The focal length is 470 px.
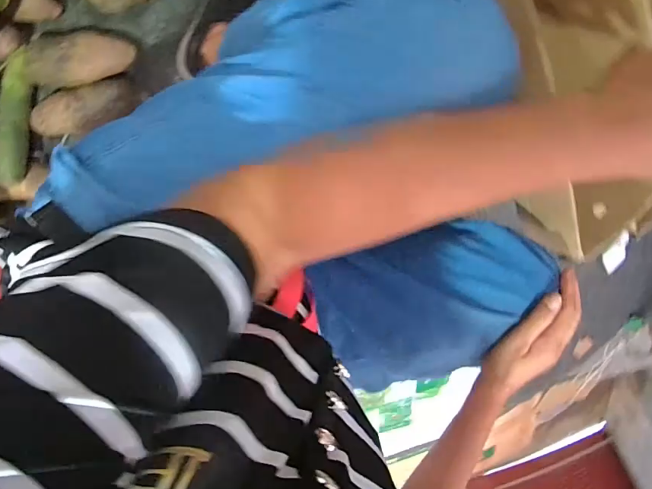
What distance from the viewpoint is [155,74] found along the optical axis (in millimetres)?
592

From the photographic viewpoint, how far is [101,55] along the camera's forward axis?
0.520 metres

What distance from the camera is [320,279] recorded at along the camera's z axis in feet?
1.556

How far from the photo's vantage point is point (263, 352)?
0.886 ft

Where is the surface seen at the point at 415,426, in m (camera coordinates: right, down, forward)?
(0.263, 0.484, 1.178)

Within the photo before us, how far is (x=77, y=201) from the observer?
317mm

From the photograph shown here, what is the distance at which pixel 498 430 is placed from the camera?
145.0 centimetres

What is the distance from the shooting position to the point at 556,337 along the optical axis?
415mm

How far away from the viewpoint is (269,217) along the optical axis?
22.0 cm

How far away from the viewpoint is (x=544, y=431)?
153.9 centimetres

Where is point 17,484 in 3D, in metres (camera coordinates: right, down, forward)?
(-0.083, 0.076, 0.103)
